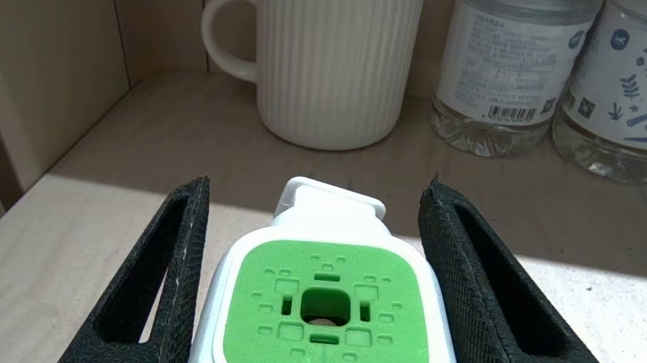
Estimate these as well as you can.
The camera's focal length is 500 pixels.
From the surface at (428, 165) to the surface at (630, 40) it is 109 mm.
The straight-line distance between the surface at (596, 42) and the surface at (368, 148) is 126 mm.
The distance from the camera to the surface at (630, 40) is 253 mm.
Relative to the camera, the surface at (348, 53) sits at a depth of 262 mm.
From where the picture was taken, the surface at (77, 81) is about 279 mm away.
